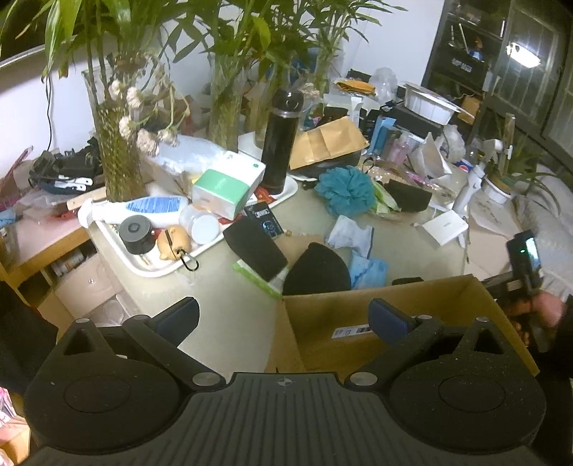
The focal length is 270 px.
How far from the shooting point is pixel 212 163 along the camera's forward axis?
0.48 m

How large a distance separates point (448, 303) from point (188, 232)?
38.2 centimetres

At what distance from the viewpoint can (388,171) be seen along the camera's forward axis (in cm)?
73.0

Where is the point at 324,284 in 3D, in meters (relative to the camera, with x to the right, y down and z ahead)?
(0.046, 0.053, 0.298)

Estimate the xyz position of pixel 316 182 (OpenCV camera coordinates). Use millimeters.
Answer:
(79, -134, 637)

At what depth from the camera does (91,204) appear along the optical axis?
1.339 ft

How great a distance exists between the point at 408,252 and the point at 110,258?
0.58 meters

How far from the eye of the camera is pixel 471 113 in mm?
1035

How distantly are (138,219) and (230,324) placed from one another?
8.87 inches

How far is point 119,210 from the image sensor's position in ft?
1.32

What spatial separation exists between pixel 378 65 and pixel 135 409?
65.08 inches

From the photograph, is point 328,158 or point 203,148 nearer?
point 203,148

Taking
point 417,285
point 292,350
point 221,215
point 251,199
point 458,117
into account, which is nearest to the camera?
point 292,350

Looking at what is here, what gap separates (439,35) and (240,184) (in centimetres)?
137.6

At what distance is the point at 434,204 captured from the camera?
0.68 metres

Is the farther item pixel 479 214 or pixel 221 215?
pixel 479 214

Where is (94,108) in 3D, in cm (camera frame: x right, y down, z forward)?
(-30.1, -20.5, 30.6)

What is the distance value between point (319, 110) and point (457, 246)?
567mm

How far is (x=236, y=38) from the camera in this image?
40.9cm

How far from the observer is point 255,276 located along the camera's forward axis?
1.303ft

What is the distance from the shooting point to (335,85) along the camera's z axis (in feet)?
2.92

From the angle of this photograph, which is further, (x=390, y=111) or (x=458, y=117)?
(x=458, y=117)

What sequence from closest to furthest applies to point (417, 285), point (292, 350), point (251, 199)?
point (292, 350) → point (417, 285) → point (251, 199)
